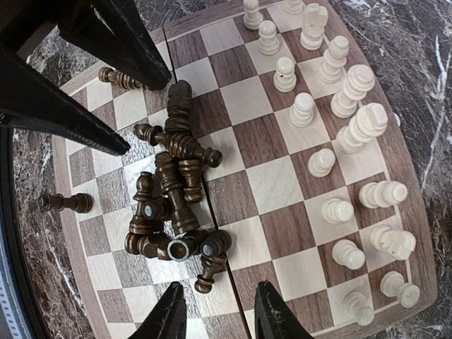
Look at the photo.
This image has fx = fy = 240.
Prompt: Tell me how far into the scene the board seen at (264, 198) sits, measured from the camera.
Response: The depth is 151 millimeters.

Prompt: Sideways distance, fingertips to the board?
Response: Approximately 28 millimeters right.

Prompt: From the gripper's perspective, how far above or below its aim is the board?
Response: Should be 6 millimeters up.

